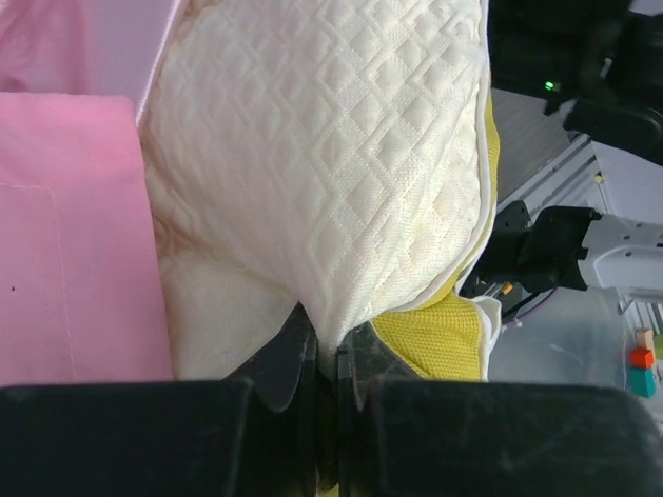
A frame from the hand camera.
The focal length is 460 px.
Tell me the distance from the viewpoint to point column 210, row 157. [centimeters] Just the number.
14.6
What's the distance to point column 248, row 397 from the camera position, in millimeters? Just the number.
37
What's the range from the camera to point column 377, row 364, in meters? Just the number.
0.087
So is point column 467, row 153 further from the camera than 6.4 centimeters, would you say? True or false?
true
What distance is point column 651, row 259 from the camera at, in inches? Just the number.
16.1
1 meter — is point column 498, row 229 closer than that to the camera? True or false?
true
